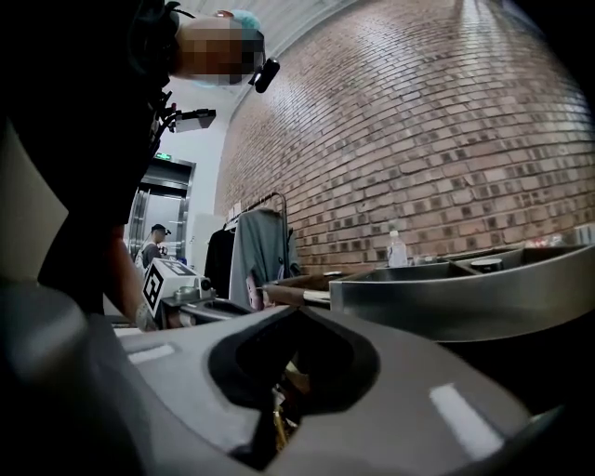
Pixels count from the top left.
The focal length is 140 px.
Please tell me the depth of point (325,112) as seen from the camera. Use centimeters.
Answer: 82.2 centimeters
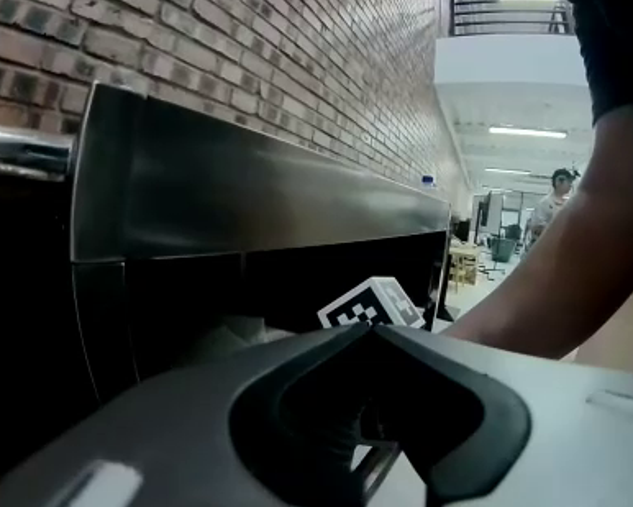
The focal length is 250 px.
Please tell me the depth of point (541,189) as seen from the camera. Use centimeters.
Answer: 363.7 centimeters
